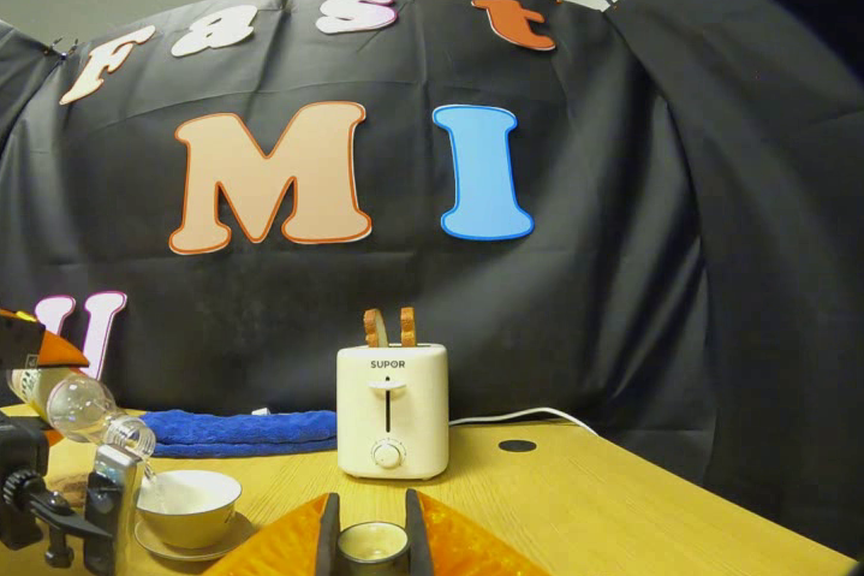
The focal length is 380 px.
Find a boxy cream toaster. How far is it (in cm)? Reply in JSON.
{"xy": [393, 411], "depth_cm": 41.0}
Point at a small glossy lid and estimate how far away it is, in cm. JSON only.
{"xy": [373, 542], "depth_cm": 11.8}
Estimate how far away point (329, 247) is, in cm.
67.6
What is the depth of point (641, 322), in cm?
56.2
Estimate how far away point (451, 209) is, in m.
0.65
